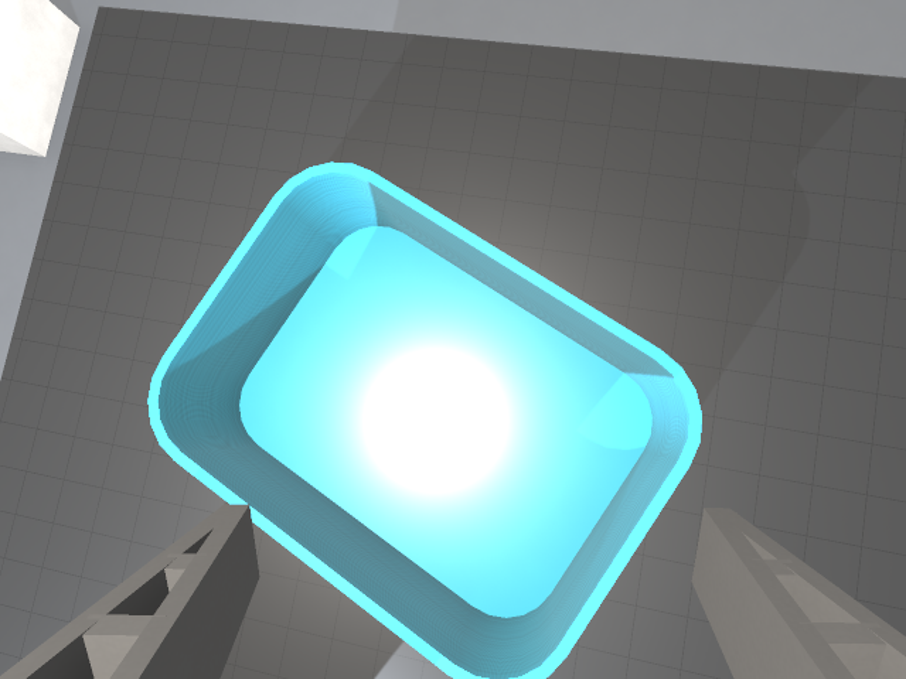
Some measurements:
Input: How far apart are the fingertips and the bin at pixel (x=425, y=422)?
[A] 40.3 cm
[B] 22.5 cm
Output: [B]
Input: How far does the TCP still need to travel forward to reach the level of the spot at pixel (x=405, y=449)?
[A] 20.1 cm
[B] 42.2 cm
Output: [A]
Input: Which way should I jog the tool to line it up with the spot at pixel (x=43, y=335), left or right?
[A] left
[B] right
Output: [A]
Input: Estimate the distance from the fingertips to the spot at pixel (x=306, y=468).
[A] 53.6 cm
[B] 24.7 cm
Output: [B]
